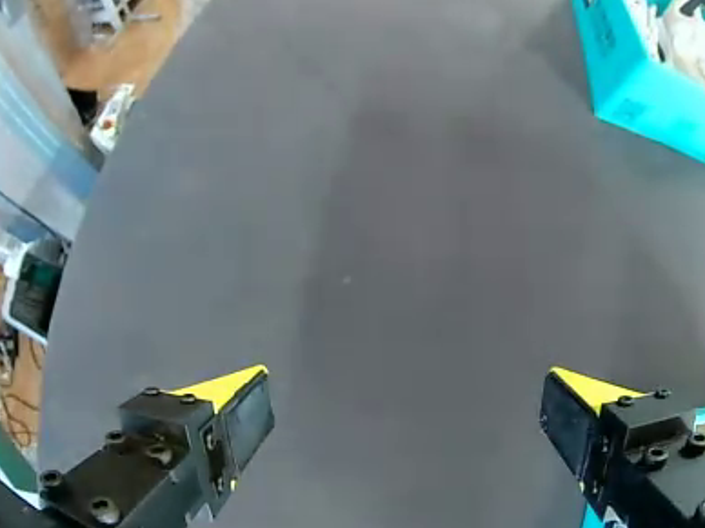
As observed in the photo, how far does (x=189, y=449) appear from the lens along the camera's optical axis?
0.230 feet

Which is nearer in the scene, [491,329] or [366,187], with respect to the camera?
[491,329]

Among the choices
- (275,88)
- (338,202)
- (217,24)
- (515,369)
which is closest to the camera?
(515,369)

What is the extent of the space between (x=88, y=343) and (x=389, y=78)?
1.619 feet

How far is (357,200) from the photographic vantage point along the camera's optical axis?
0.403 metres

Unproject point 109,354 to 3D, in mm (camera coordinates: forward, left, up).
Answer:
(355, 272, -103)

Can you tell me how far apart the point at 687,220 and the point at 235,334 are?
616 mm

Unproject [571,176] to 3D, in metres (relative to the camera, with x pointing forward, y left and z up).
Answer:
(0.414, -0.272, 0.108)

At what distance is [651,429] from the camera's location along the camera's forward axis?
56mm

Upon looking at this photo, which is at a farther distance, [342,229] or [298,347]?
[342,229]

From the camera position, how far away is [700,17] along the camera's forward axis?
1.192ft

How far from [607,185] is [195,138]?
531mm

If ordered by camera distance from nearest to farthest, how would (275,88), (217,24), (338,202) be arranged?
(338,202)
(275,88)
(217,24)

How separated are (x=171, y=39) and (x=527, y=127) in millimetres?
1762

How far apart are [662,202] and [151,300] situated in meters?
0.664

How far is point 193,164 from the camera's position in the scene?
0.418m

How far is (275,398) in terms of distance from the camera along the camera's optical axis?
1.141ft

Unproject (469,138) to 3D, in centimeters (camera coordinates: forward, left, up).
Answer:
(42.6, -13.9, 15.1)

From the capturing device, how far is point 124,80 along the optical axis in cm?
139.7

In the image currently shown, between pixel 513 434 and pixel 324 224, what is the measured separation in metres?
0.291

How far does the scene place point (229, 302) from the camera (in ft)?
1.225

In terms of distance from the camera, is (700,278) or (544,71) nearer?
(700,278)

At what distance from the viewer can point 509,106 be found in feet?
1.452
